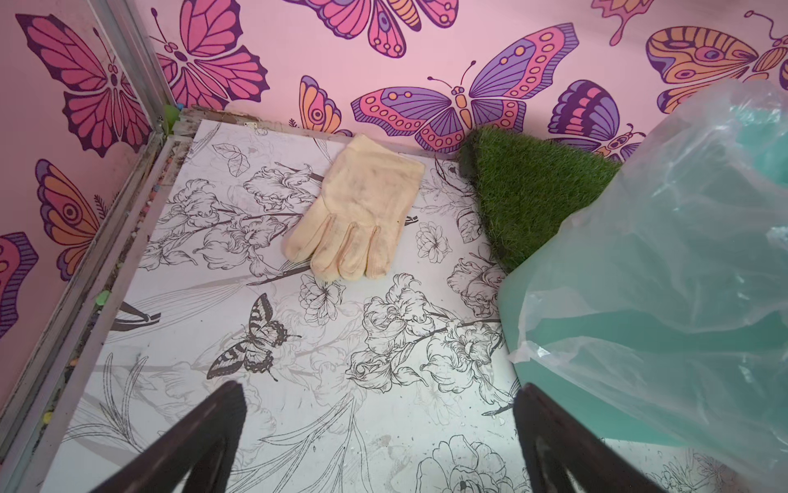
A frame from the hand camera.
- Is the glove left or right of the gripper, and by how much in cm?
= left: 3.2
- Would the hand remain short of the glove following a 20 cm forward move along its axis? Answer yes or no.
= yes
